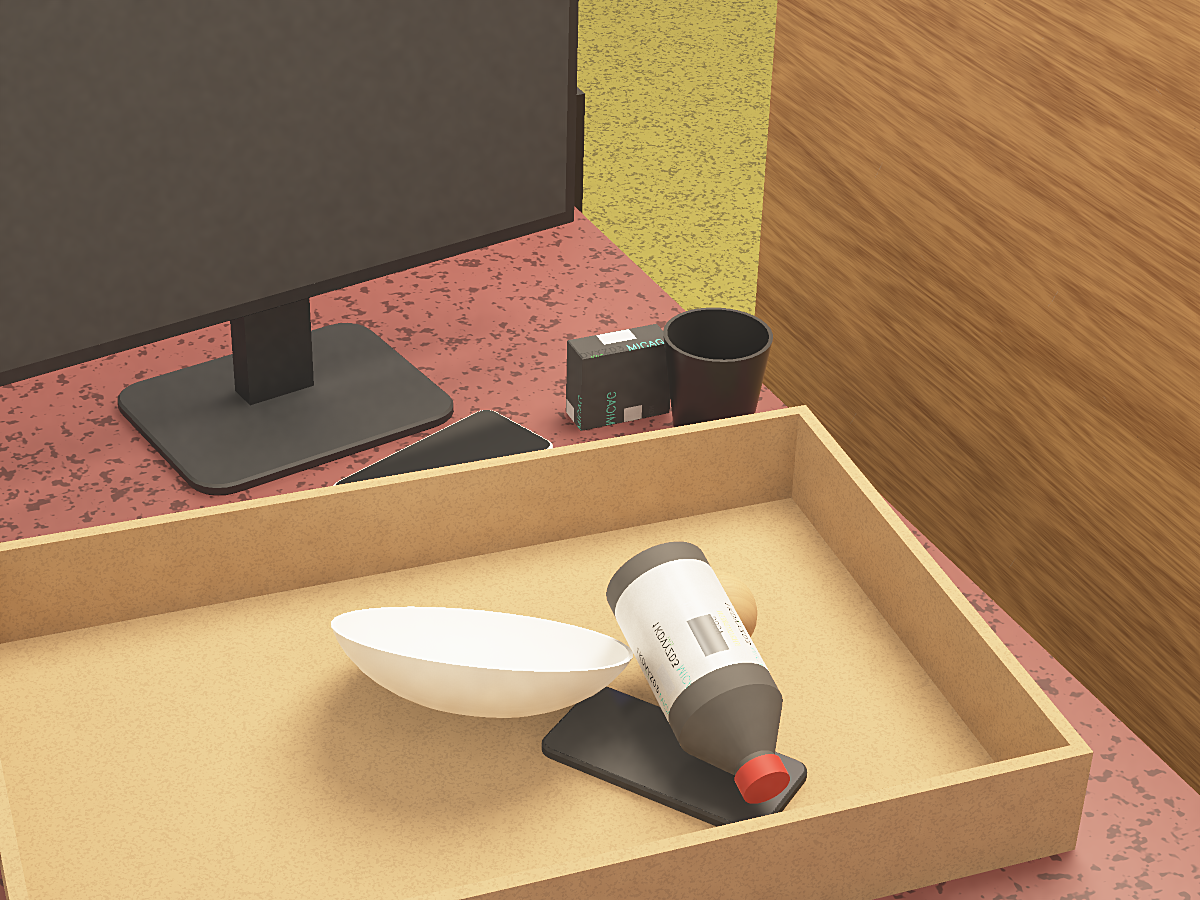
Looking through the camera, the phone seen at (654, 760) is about 1.35 metres away.
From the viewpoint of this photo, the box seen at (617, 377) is 1.67 metres away.
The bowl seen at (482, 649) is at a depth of 1.44 metres.
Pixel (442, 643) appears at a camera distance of 1.44 metres.
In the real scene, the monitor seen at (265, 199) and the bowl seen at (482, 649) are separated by 0.38 metres, point to point.
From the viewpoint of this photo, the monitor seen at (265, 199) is 1.60 metres away.
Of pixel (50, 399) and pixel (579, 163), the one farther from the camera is pixel (579, 163).
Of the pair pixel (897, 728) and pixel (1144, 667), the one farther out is pixel (1144, 667).
